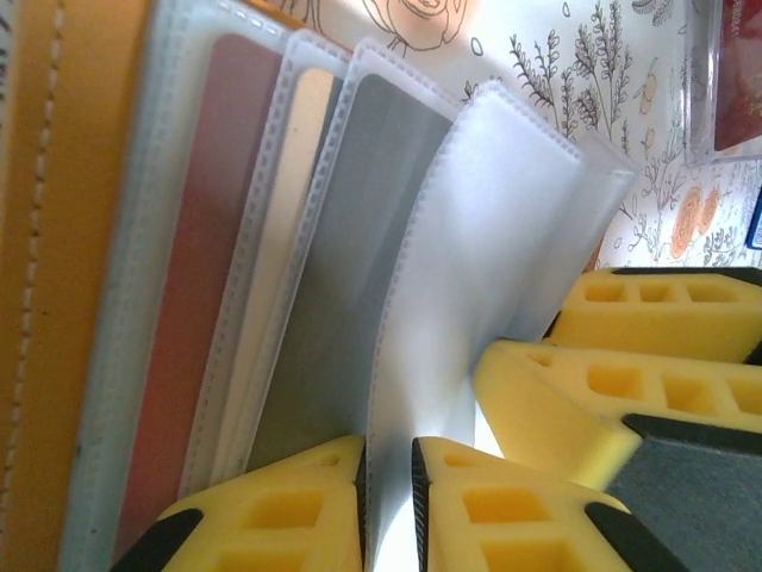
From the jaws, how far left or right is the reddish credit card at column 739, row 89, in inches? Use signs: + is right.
5.7
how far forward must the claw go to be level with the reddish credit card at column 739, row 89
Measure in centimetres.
13.7
